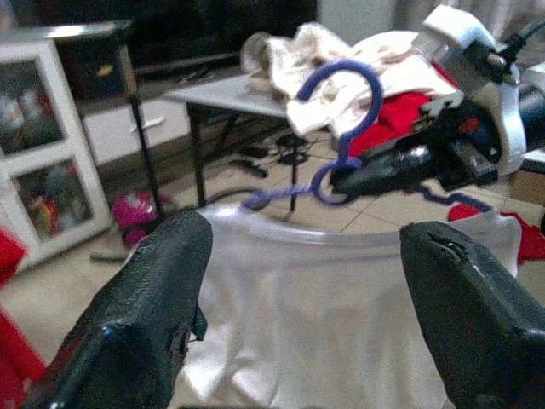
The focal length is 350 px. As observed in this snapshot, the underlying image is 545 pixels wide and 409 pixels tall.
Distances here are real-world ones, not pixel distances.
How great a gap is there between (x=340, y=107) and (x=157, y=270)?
0.739 meters

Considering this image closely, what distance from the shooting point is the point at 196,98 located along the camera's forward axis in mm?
954

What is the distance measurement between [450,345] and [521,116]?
0.204m

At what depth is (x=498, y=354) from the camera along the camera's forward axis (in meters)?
0.061

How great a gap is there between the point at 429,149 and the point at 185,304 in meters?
0.217

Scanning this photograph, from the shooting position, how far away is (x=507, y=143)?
0.214m

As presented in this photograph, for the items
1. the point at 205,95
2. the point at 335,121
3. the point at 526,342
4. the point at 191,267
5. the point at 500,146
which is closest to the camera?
the point at 526,342

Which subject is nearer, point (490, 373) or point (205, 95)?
point (490, 373)

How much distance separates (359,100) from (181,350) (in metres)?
0.717

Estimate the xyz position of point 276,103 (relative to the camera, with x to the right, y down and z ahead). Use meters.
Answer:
(0.004, -0.269, 0.908)

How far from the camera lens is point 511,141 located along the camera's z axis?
0.213m

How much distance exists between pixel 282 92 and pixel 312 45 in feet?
0.469

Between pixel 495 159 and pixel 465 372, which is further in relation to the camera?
pixel 495 159

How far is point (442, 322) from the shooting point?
0.254 feet

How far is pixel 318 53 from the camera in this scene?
34.85 inches

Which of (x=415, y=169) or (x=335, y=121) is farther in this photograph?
(x=335, y=121)

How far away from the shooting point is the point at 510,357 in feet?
0.194

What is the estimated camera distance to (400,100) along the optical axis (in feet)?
2.309

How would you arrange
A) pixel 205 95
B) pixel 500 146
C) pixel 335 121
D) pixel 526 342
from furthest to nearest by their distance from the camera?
1. pixel 205 95
2. pixel 335 121
3. pixel 500 146
4. pixel 526 342

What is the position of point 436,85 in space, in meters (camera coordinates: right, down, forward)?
(0.331, -0.246, 0.700)

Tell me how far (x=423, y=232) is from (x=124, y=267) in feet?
0.239

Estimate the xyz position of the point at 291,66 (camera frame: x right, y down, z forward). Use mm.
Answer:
(45, -371, 914)

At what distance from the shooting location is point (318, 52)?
88.5 cm
